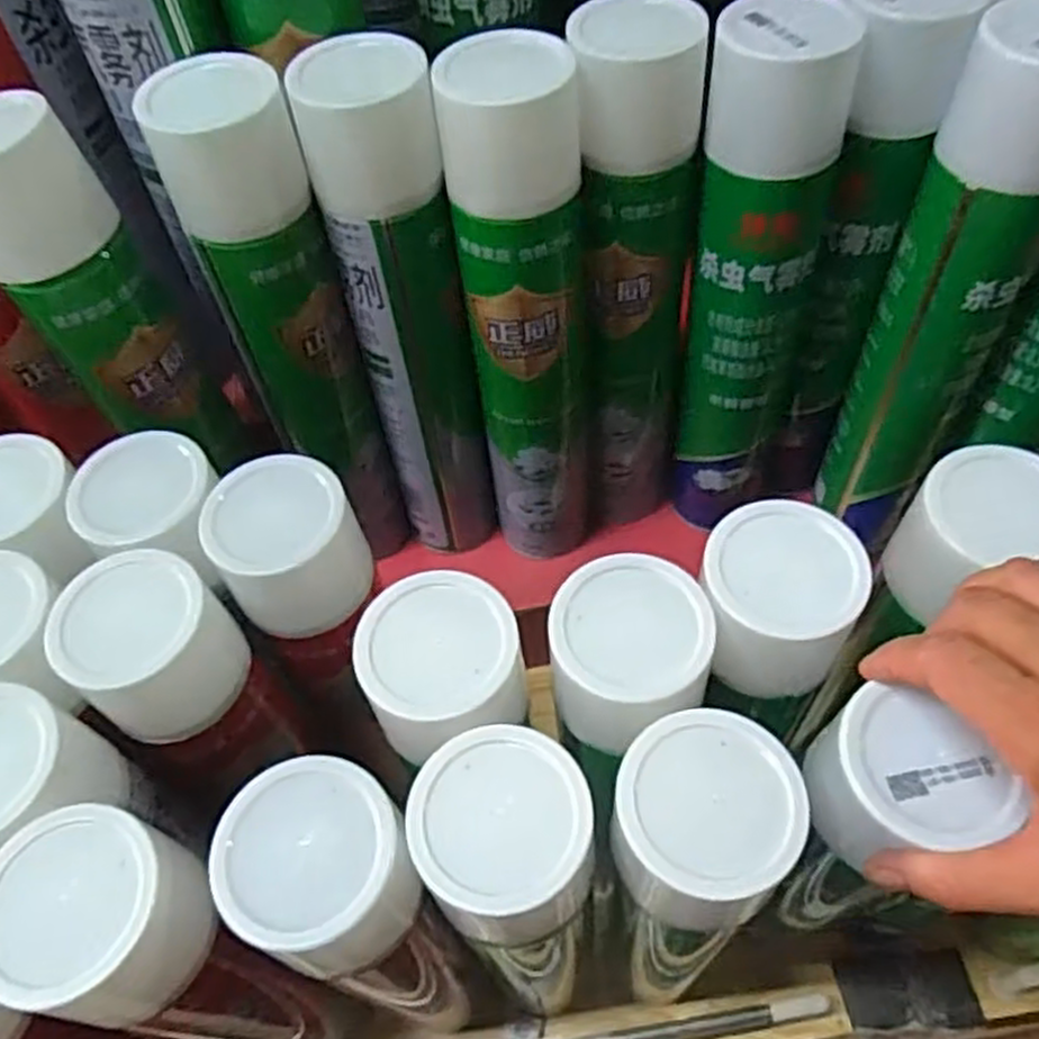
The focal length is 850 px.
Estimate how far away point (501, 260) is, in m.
0.467
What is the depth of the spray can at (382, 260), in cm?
50.4
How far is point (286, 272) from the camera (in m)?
0.471
